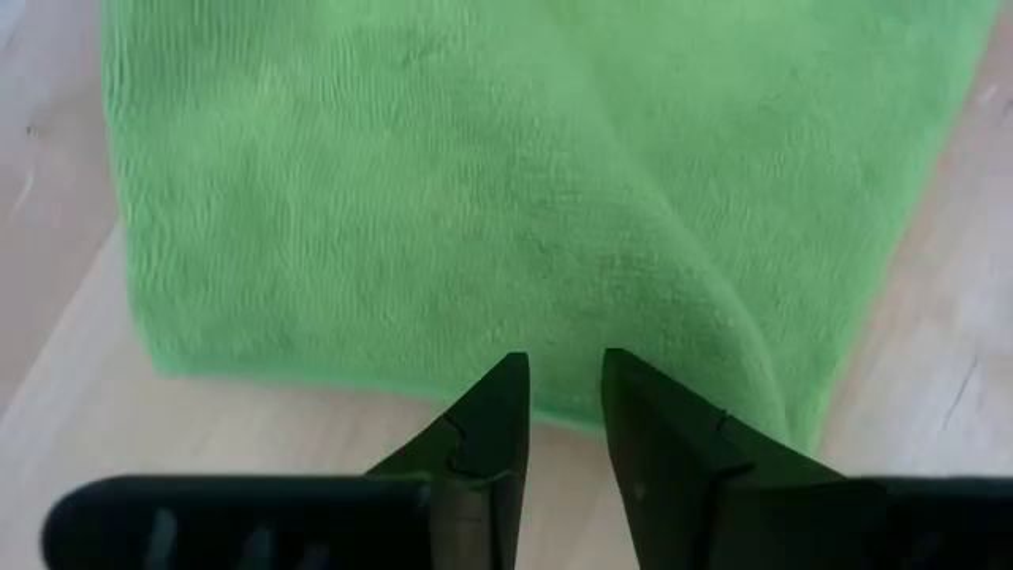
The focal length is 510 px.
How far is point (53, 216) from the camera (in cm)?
12.8
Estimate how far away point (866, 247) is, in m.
0.130
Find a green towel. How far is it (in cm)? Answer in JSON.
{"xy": [440, 182], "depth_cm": 12.2}
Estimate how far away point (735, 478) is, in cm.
5.8
